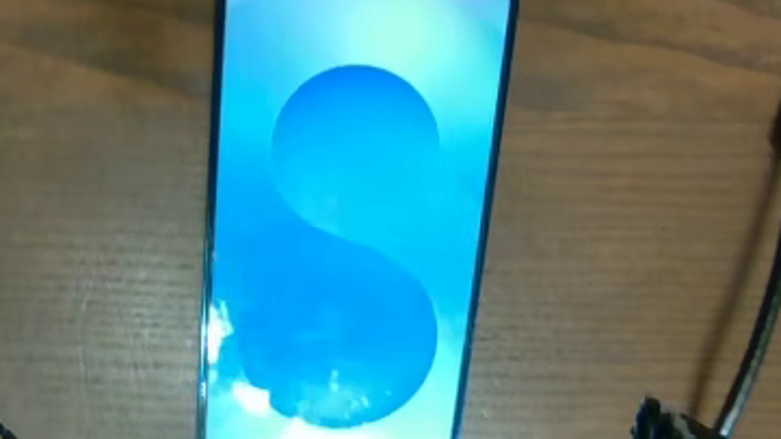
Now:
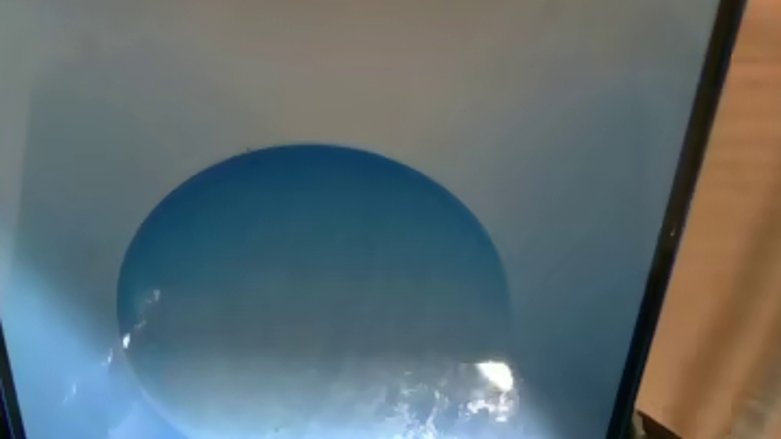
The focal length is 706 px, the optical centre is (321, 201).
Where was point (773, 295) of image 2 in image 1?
[759, 289]
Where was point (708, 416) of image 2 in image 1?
[716, 385]
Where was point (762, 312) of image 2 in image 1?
[752, 302]
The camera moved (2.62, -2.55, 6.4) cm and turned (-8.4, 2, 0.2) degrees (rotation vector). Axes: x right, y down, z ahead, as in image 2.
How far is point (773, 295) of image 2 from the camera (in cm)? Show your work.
Match in image 1: (759, 289)
Lens distortion: small
Without the rotation = (759, 289) rotated by (8.4, -2, -0.2) degrees = (723, 183)
Parallax in y = 183 − 295 = -112 px
Pixels from centre = 183 − 201 = -18 px
Depth = (focal length × move down − pixels from centre × move ahead) ÷ parallax = (706 × (-2.55) − (-18) × 6.4) ÷ (-112) = (-1800.3 − (-115.2)) ÷ (-112) = -1685.1 ÷ (-112) = 15.0 cm
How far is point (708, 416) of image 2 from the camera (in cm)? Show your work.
Match in image 1: (716, 385)
Lens distortion: small
Without the rotation = (716, 385) rotated by (8.4, -2, -0.2) degrees = (675, 274)
Parallax in y = 274 − 416 = -142 px
Pixels from centre = 274 − 201 = 73 px
Depth = (focal length × move down − pixels from centre × move ahead) ÷ parallax = (706 × (-2.55) − 73 × 6.4) ÷ (-142) = (-1800.3 − 467.2) ÷ (-142) = -2267.5 ÷ (-142) = 16.0 cm
